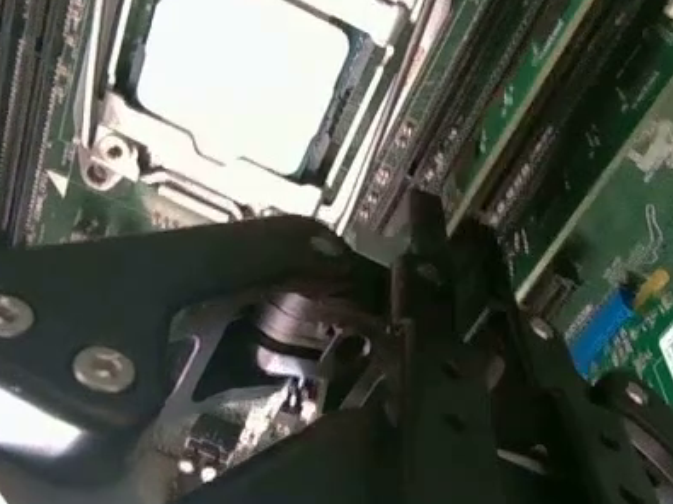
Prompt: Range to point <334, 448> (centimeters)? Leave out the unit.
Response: 8.1

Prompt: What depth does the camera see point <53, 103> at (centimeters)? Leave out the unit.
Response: 18.2

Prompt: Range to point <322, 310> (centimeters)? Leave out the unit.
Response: 11.2

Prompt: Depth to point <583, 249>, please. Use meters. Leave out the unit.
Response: 0.175

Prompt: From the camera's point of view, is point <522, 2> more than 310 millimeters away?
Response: No

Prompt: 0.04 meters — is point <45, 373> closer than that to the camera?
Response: No

